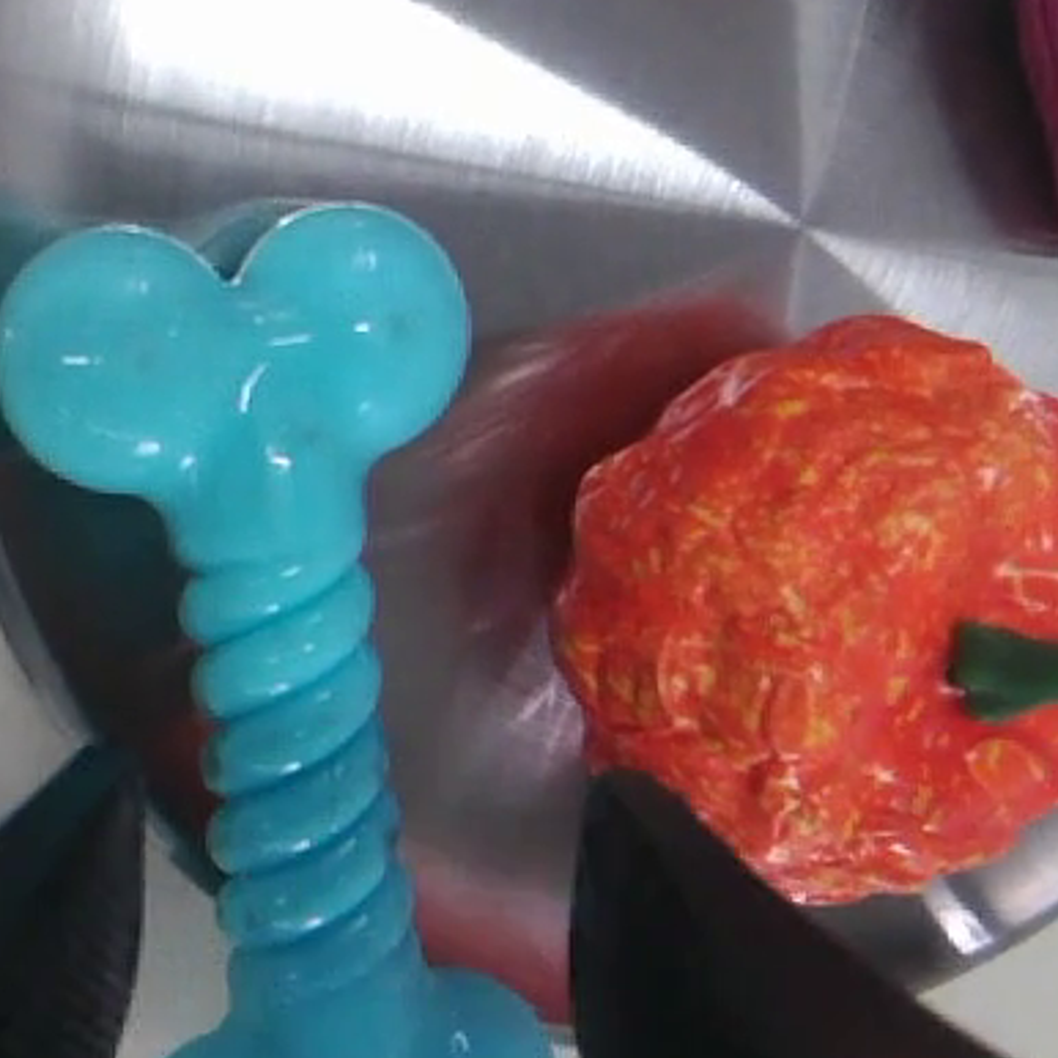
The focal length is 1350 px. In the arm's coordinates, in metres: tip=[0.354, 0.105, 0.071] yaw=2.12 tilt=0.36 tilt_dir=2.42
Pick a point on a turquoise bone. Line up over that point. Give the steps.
Turquoise bone: at (286, 711)
Where the gripper would land: (205, 696)
Offset right in the image ≈ 0.008 m
Offset up in the image ≈ 0.000 m
Image right, in the arm's axes = (cos(yaw), sin(yaw)) = (cos(2.12), sin(2.12)) = (-0.522, 0.853)
Image up, in the arm's axes = (-sin(yaw), cos(yaw)) = (-0.853, -0.522)
Move = offset right · image right + offset up · image up = 0.008 · (-0.522, 0.853) + 0.000 · (-0.853, -0.522) = (-0.004, 0.007) m
Goal = tip + move = (0.354, 0.105) + (-0.004, 0.007) = (0.350, 0.112) m
Distance to move = √((-0.004)² + 0.007²) = 0.008 m
Lined up to begin with (within 0.02 m)? 0.008 < 0.02, so yes
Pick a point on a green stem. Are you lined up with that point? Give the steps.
Green stem: at (1040, 672)
Where the gripper would land: (205, 696)
Offset right in the image ≈ 0.095 m
Offset up in the image ≈ 0.006 m
Image right, in the arm's axes = (cos(yaw), sin(yaw)) = (cos(2.12), sin(2.12)) = (-0.522, 0.853)
Image up, in the arm's axes = (-sin(yaw), cos(yaw)) = (-0.853, -0.522)
Move = offset right · image right + offset up · image up = 0.095 · (-0.522, 0.853) + 0.006 · (-0.853, -0.522) = (-0.055, 0.078) m
Goal = tip + move = (0.354, 0.105) + (-0.055, 0.078) = (0.299, 0.183) m
Distance to move = √((-0.055)² + 0.078²) = 0.095 m
Lined up (within 0.02 m)? 0.095 ≥ 0.02, so no
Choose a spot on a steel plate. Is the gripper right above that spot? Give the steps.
Steel plate: at (286, 83)
Where the gripper would land: (205, 696)
Offset right in the image ≈ 0.018 m
Offset up in the image ≈ 0.074 m
Image right, in the arm's axes = (cos(yaw), sin(yaw)) = (cos(2.12), sin(2.12)) = (-0.522, 0.853)
Image up, in the arm's axes = (-sin(yaw), cos(yaw)) = (-0.853, -0.522)
Move = offset right · image right + offset up · image up = 0.018 · (-0.522, 0.853) + 0.074 · (-0.853, -0.522) = (-0.073, -0.023) m
Goal = tip + move = (0.354, 0.105) + (-0.073, -0.023) = (0.281, 0.082) m
Distance to move = √((-0.073)² + (-0.023)²) = 0.077 m
Lined up (within 0.02 m)? 0.077 ≥ 0.02, so no
